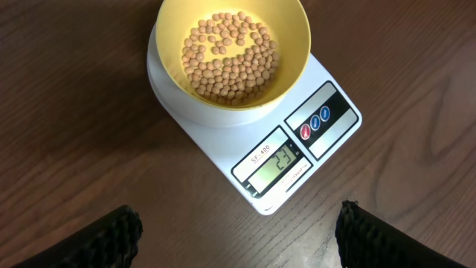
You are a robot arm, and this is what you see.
[request] would 7 cm of forward travel leave the gripper short of the pale yellow bowl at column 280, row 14
[reply] Yes.
[request] How far ahead of the fingertips is the display, measured along the gripper's pointing direction?
[reply] 13.7 cm.
[request] Should the TCP slide left or right to align with the white scale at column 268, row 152?
[reply] Right.
